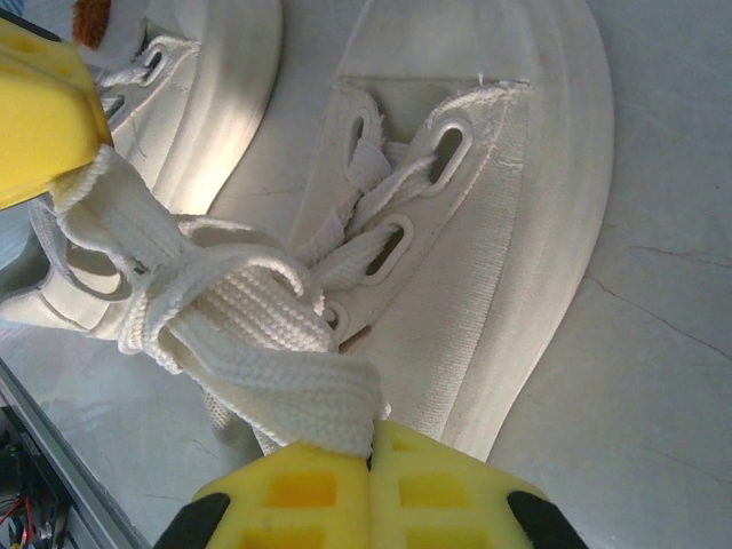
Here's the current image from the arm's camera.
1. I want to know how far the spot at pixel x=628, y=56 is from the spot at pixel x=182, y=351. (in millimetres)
160
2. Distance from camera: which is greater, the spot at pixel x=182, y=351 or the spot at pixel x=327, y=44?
spot at pixel x=327, y=44
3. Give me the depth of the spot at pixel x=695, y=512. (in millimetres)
129
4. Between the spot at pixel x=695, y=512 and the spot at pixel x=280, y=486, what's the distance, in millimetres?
129
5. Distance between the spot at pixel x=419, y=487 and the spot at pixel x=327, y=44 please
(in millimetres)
220
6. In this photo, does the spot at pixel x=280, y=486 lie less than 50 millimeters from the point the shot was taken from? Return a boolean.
False
